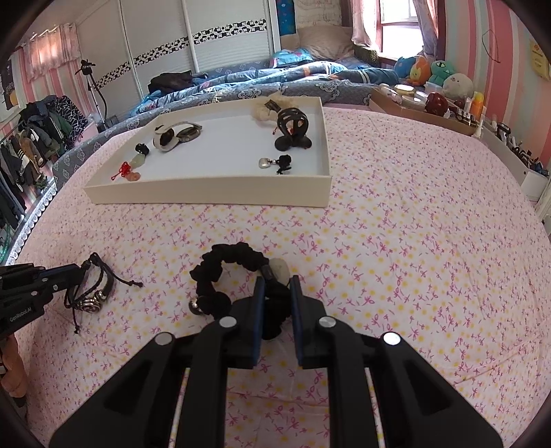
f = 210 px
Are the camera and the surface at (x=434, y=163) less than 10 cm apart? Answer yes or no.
No.
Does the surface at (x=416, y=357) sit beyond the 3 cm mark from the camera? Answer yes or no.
Yes.
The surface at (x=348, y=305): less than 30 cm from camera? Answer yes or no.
Yes.
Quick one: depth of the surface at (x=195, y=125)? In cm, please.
30.9 cm.
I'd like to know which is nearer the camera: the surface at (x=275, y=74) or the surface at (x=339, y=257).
The surface at (x=339, y=257).
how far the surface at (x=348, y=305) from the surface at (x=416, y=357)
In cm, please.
7.8 cm.
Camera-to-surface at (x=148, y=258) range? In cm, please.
16.4 cm.
